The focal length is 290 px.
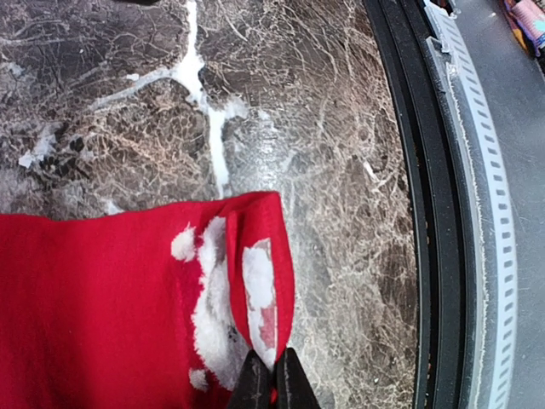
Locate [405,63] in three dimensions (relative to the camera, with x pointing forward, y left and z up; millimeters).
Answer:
(164, -93, 95)

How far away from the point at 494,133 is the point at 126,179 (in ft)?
0.859

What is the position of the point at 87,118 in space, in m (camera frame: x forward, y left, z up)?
(0.095, 0.069, 0.034)

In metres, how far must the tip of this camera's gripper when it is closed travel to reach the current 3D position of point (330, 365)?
0.035

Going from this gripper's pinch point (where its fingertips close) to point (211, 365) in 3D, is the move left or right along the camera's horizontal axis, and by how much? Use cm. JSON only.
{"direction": "left", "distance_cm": 2.0}

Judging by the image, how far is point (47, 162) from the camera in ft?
0.287

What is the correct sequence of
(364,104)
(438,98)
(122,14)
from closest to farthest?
(122,14)
(364,104)
(438,98)

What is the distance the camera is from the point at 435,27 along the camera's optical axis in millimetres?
193

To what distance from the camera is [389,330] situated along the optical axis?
12.2 cm

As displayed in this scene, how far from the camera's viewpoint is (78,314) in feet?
0.255

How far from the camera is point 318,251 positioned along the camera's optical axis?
11.7 cm

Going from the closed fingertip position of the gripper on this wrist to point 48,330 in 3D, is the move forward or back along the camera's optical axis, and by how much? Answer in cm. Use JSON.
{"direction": "back", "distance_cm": 1.8}

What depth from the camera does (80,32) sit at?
0.099 metres

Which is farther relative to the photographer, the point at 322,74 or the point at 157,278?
the point at 322,74

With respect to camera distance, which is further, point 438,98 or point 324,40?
point 438,98

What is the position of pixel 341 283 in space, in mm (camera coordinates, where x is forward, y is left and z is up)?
(118, -32, -33)

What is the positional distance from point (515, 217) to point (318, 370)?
0.203m

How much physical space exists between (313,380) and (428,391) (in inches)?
3.28

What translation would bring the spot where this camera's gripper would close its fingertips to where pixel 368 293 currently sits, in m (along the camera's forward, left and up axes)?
(0.031, -0.044, 0.013)

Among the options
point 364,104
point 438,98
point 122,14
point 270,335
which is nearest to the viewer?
point 270,335

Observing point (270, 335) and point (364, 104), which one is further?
point (364, 104)

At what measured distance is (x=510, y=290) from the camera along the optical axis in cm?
16.1

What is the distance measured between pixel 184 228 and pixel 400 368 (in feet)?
0.403

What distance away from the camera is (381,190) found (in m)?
0.134

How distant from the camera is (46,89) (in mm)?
91

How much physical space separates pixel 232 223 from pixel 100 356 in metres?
0.063

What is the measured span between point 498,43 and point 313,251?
39.9cm
